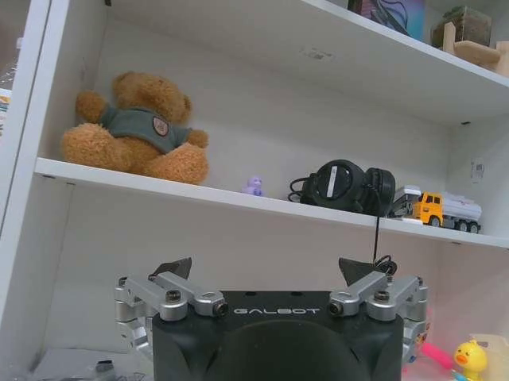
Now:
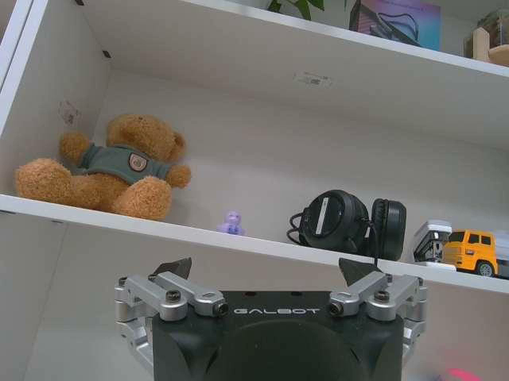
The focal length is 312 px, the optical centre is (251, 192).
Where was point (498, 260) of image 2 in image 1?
[443, 215]
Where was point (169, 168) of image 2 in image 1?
[188, 133]
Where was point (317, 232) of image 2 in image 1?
[328, 195]
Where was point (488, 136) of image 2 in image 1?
[440, 114]
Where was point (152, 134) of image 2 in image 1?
[171, 98]
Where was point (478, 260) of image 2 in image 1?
[431, 216]
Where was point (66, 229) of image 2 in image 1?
[73, 191]
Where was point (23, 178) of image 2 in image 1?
[75, 144]
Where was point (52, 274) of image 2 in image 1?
[63, 235]
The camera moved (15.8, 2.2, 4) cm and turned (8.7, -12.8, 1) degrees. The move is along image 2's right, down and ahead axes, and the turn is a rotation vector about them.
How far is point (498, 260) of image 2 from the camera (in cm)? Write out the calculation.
Same point in image 1: (443, 215)
Lens distortion: small
Corrected for the turn = (443, 215) rotated by (-8.7, 12.8, -1) degrees = (565, 268)
Parallax in x = 565 - 498 = 67 px
Pixels from centre = 565 - 251 = 314 px
Depth = (focal length × move right - pixels from centre × move ahead) / parallax = (312 × 15.8 - 314 × 4) / 67 = (4929.6 - 1256) / 67 = 3673.6 / 67 = 54.8 cm
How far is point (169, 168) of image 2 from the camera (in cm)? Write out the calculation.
Same point in image 1: (188, 133)
Lens distortion: small
Corrected for the turn = (188, 133) rotated by (-8.7, 12.8, -1) degrees = (259, 182)
Parallax in x = 259 - 169 = 90 px
Pixels from centre = 259 - 251 = 8 px
Depth = (focal length × move right - pixels from centre × move ahead) / parallax = (312 × 15.8 - 8 × 4) / 90 = (4929.6 - 32) / 90 = 4897.6 / 90 = 54.4 cm
